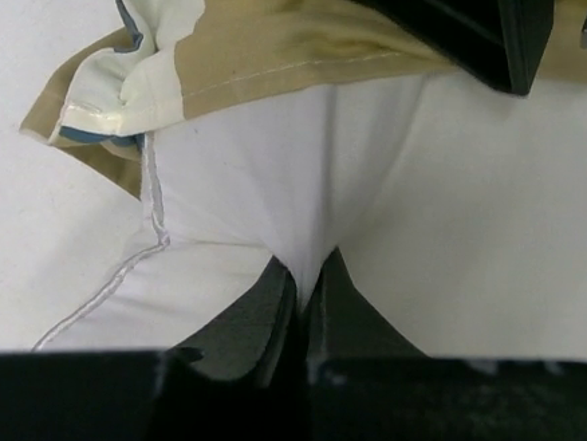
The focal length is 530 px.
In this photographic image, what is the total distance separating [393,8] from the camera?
0.141m

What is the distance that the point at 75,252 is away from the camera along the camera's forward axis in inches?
15.42

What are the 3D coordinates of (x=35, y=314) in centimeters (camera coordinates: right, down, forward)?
(-18.5, 6.7, 39.5)

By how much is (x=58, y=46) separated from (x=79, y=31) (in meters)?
0.019

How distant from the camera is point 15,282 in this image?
39.6 centimetres

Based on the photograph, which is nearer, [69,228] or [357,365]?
[357,365]

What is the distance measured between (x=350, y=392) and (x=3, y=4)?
17.97 inches

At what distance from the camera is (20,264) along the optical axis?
15.56 inches

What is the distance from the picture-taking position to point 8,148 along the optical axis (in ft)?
1.297

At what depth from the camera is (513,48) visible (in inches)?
4.50

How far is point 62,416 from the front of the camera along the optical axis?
0.033 m

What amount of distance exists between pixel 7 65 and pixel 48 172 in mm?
86

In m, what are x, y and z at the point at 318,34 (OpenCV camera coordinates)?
(0.008, -0.057, 0.160)

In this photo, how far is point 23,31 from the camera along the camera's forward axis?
394 millimetres

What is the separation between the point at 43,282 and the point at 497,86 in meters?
0.360

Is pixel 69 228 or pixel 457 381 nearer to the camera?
pixel 457 381

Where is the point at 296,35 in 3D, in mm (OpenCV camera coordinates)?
(1, -57, 160)

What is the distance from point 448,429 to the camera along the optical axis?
30 mm

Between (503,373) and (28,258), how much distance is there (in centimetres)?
41.6
